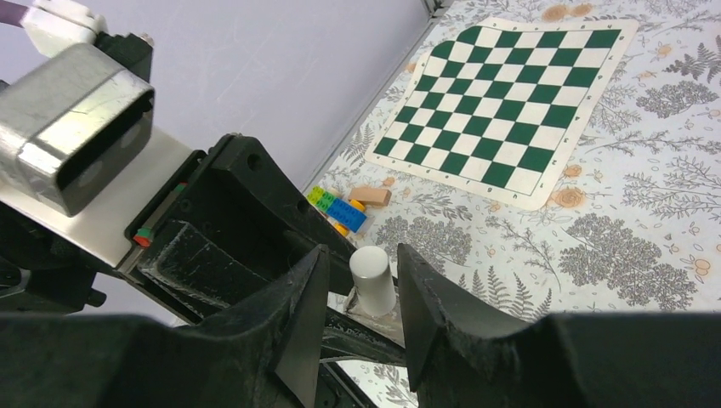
The estimated depth of the spot at (548, 243) from the camera is 439 mm.
The depth gap between the spot at (168, 160) and the farther spot at (678, 28) is 335 mm.
From the viewpoint of this photo, the spot at (124, 187) is 138 mm away.
The actual distance between the spot at (343, 196) and the spot at (124, 187) is close to 525 mm.
